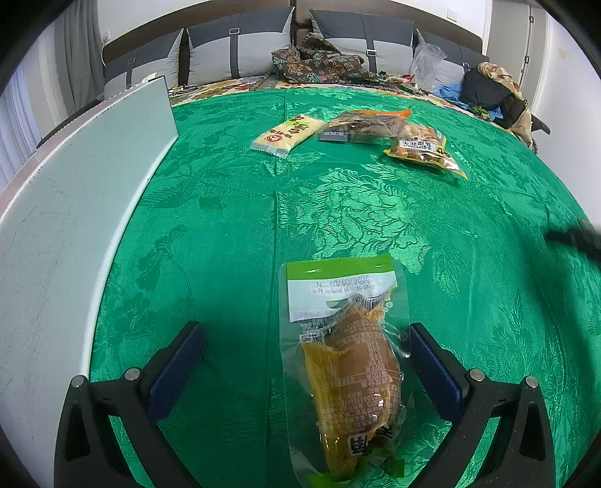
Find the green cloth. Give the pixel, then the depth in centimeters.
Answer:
(225,225), 15.6 centimeters

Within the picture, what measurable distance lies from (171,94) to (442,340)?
1221 millimetres

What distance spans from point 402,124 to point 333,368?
0.860 feet

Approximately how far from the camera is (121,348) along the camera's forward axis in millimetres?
99

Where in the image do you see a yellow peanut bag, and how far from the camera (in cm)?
(428,152), 19.0 cm

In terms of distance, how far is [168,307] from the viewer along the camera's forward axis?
0.118m

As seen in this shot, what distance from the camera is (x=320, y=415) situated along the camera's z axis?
0.229 feet

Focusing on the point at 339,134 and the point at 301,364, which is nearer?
the point at 301,364

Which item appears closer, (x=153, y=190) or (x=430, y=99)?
(x=153, y=190)

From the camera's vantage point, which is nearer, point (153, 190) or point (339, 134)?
point (153, 190)

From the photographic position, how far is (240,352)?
0.347 ft

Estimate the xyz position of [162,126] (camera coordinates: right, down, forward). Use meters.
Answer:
(-0.172, -0.160, 0.211)

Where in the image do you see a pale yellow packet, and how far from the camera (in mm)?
(287, 135), 216 mm

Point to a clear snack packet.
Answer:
(346, 360)

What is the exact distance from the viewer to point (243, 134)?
24.9 centimetres

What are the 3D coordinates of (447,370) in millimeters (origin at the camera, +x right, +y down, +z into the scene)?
(52, 41, 64)

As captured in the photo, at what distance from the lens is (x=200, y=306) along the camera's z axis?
0.120 metres

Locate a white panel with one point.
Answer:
[75,225]

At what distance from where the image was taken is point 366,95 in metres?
0.385

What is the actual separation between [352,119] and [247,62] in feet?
3.323

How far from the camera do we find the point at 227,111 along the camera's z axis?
313mm

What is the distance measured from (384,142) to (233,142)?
166 mm
